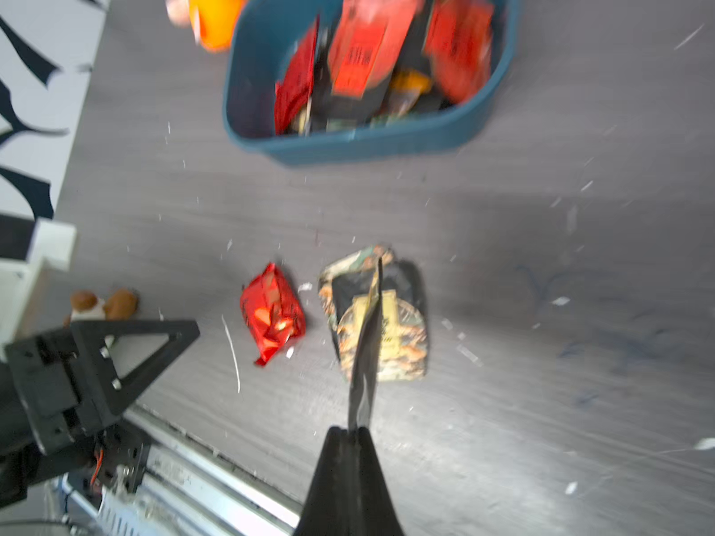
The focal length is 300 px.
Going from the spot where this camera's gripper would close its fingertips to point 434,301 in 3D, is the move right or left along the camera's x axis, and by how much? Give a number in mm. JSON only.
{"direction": "right", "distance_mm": 63}

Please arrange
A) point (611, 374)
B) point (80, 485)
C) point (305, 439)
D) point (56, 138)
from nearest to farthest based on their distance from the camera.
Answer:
point (611, 374), point (305, 439), point (80, 485), point (56, 138)

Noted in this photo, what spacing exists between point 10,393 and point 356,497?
0.235 metres

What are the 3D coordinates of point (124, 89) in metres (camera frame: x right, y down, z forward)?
(-0.367, -0.264, 0.477)

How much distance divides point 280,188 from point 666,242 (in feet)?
1.047

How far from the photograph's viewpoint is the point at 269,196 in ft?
1.086

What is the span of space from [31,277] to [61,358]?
0.062 metres

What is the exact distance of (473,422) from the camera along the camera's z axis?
0.225m

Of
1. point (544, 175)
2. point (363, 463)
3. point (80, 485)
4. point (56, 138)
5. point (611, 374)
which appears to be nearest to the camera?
point (363, 463)

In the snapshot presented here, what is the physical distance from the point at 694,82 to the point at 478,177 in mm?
140

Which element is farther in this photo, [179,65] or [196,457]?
[179,65]

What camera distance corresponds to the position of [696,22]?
7.91 inches

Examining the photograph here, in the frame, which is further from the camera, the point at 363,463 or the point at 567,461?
the point at 567,461

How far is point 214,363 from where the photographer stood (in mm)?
335

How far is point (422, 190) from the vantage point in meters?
0.262

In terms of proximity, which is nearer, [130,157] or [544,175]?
[544,175]

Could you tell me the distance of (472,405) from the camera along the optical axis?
227mm

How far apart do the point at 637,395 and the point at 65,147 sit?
83.9 cm

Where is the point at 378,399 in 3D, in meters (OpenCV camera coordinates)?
(0.018, 0.105, 0.257)

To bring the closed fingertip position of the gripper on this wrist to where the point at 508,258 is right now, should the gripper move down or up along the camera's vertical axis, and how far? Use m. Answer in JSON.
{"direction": "up", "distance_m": 0.058}

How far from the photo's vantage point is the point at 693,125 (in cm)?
19.5

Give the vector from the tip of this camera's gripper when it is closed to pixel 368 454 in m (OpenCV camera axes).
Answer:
(0.002, -0.005, -0.016)

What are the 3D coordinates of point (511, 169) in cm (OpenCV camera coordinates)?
(12.1, -7.2, 23.6)

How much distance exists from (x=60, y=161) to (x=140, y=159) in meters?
0.251

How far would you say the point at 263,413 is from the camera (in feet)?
0.987

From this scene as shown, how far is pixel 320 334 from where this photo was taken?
0.935 feet

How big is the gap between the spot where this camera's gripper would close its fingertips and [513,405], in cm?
17.0
